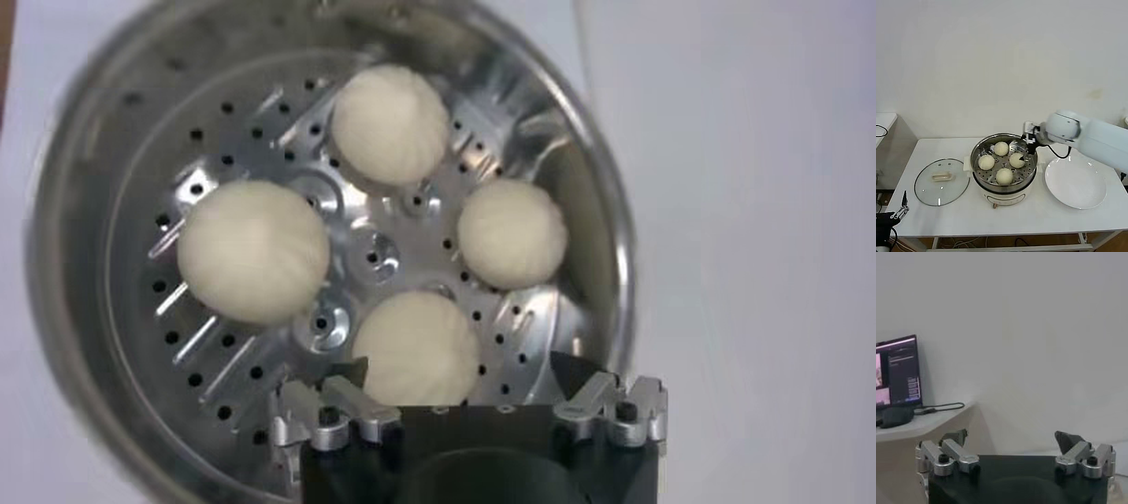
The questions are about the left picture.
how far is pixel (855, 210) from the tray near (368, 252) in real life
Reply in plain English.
I get 486 mm.
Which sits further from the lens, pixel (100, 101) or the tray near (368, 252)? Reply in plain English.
The tray near (368, 252) lies farther out.
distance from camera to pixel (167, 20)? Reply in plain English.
I'd estimate 202 mm.
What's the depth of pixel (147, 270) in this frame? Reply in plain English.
236 mm, roughly.
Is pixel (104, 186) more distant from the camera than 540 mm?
No
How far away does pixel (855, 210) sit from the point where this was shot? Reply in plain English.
Roughly 444 mm.
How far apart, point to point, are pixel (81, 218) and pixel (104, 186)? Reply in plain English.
26 mm or so.
